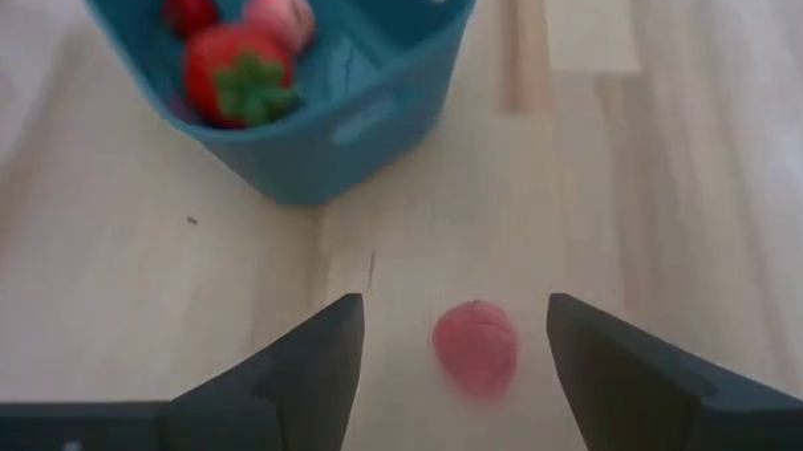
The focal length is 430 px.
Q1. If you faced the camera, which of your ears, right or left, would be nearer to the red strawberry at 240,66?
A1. right

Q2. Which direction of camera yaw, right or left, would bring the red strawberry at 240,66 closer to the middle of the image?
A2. left

